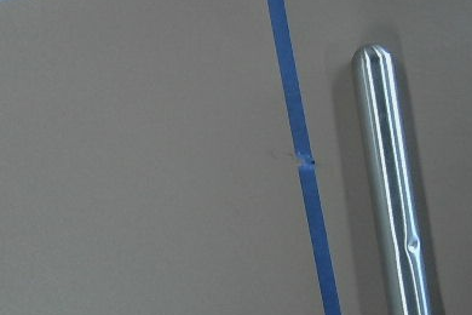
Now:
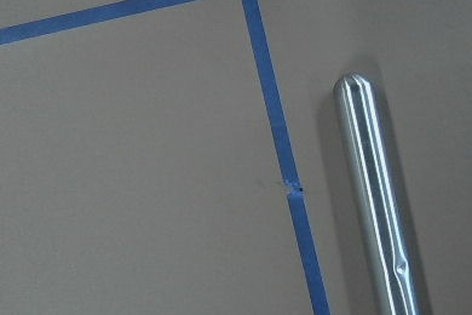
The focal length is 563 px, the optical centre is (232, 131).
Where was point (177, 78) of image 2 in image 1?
[190, 41]
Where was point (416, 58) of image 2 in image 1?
[439, 32]
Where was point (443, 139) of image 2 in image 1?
[462, 117]
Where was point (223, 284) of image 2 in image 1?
[229, 255]
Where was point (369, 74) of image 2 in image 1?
[389, 46]
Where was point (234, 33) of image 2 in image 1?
out of view
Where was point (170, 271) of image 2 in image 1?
[175, 240]
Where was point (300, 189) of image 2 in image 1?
[312, 162]
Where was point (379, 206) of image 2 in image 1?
[393, 182]
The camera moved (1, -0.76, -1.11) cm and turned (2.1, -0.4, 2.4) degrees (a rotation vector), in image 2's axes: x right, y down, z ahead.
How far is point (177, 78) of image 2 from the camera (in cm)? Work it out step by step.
In image 1: (190, 41)
Lens distortion: small
Without the rotation = (190, 41) rotated by (-2.1, 0.4, -2.4) degrees = (191, 64)
Shift in x = 191 - 177 = 14 px
Pixels from centre = 191 - 232 = -41 px
Depth = (focal length * move right - pixels from centre * move ahead) / shift = (563 * 1 - (-41) * (-1.11)) / 14 = (563 - 45.51) / 14 = 517.49 / 14 = 37.0 cm
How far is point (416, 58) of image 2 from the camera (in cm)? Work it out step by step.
In image 1: (439, 32)
Lens distortion: small
Without the rotation = (439, 32) rotated by (-2.1, 0.4, -2.4) degrees = (438, 44)
Shift in x = 438 - 416 = 22 px
Pixels from centre = 438 - 232 = 206 px
Depth = (focal length * move right - pixels from centre * move ahead) / shift = (563 * 1 - 206 * (-1.11)) / 22 = (563 - (-228.66)) / 22 = 791.66 / 22 = 36.0 cm
